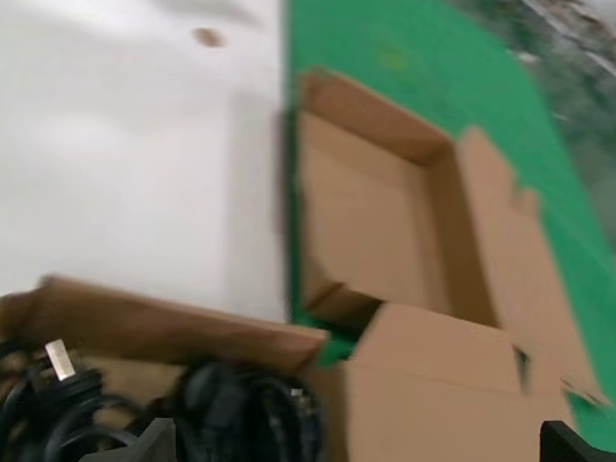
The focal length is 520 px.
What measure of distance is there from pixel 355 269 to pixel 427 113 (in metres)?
0.329

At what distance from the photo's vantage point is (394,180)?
578 millimetres

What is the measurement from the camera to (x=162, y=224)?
388mm

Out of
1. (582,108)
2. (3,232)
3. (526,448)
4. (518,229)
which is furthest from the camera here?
(582,108)

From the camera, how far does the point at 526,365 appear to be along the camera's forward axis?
17.50 inches

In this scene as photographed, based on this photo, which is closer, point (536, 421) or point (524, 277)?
point (536, 421)

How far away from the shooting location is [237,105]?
1.645ft

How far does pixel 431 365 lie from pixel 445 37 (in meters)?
0.678

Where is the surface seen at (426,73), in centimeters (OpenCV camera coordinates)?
(17.7, -23.5, 76.8)

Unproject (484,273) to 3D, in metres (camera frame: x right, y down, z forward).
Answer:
(0.172, 0.041, 0.503)

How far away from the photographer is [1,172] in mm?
338

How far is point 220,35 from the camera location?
545mm

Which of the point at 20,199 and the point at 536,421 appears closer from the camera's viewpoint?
the point at 20,199

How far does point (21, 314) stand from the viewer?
0.269 metres

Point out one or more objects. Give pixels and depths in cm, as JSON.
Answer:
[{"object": "hard plug", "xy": [53, 362], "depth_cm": 26.7}]

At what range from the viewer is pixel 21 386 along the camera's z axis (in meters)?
0.263

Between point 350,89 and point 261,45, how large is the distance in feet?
0.413

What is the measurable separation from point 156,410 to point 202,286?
0.103 metres
